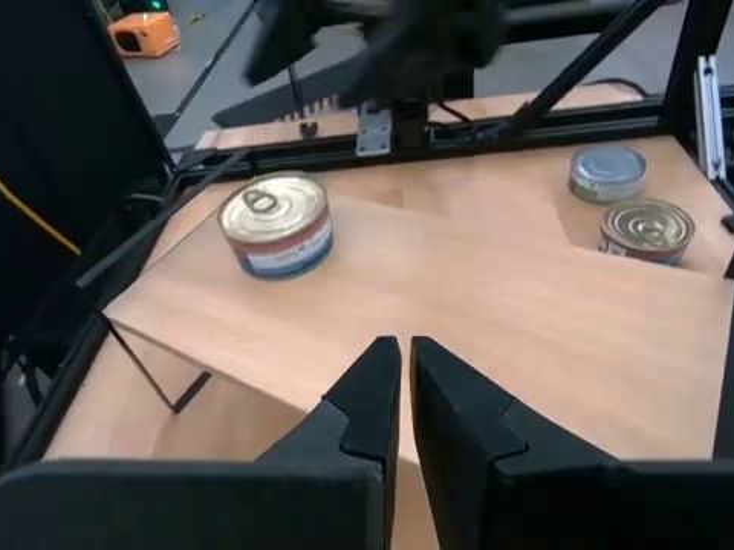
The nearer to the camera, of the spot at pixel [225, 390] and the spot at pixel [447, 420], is the spot at pixel [447, 420].
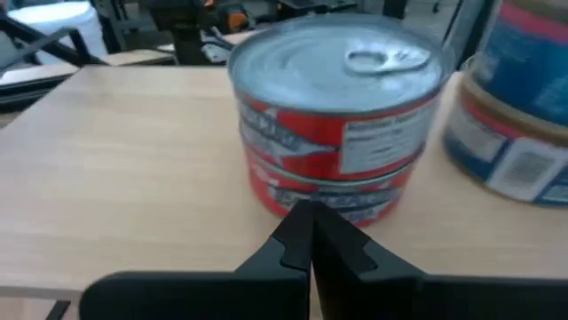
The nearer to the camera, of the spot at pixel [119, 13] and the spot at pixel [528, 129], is the spot at pixel [528, 129].
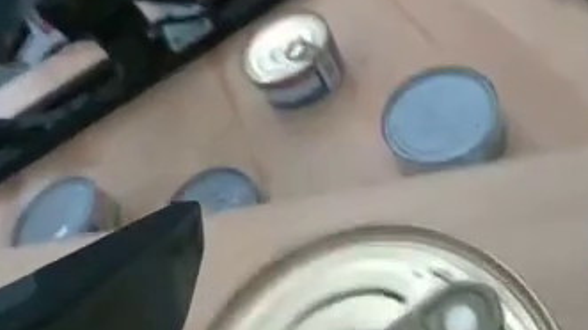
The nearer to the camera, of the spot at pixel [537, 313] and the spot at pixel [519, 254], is the spot at pixel [537, 313].
